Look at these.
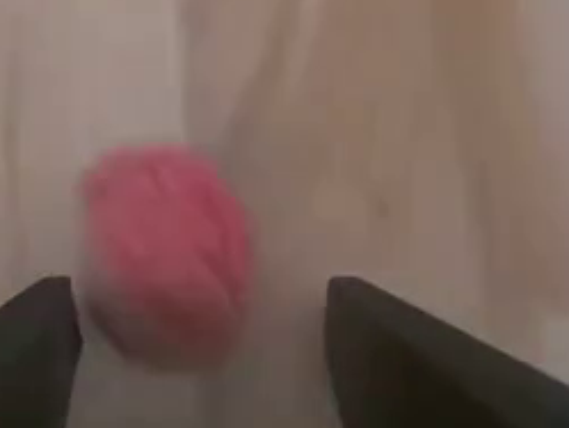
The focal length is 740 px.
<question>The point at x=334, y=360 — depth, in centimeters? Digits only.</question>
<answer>10.5</answer>
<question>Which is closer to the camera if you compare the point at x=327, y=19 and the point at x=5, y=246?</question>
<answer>point at x=5, y=246</answer>
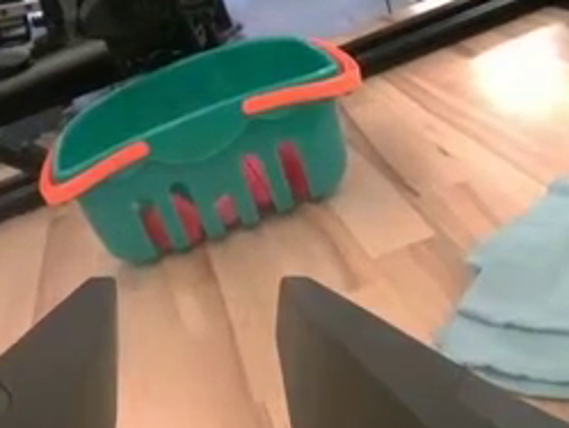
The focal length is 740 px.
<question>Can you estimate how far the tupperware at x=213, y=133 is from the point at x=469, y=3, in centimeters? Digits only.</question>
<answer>42.8</answer>
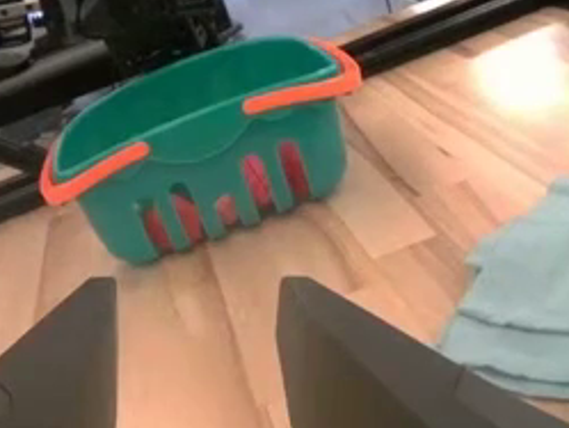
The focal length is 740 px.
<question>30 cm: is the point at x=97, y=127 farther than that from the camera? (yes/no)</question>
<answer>yes</answer>
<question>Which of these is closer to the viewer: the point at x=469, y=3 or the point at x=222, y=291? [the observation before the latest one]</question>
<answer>point at x=222, y=291</answer>
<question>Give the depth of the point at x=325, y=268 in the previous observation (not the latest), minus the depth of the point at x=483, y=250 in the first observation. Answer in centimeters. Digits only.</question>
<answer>35.5</answer>
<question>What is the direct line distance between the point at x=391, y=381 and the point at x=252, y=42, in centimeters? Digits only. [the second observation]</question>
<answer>56.6</answer>
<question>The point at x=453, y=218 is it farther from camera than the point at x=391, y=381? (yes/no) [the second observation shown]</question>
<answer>yes</answer>
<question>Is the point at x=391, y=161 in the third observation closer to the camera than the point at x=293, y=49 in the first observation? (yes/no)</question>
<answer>no</answer>
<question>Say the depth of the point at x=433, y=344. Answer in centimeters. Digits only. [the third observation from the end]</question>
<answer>8.7</answer>
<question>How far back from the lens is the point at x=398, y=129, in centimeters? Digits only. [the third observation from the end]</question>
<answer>12.2</answer>
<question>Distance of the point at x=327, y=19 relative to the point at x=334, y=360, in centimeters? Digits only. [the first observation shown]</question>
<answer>5.7</answer>
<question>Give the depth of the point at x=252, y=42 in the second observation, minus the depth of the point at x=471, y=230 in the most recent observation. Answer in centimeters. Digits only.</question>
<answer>15.2</answer>
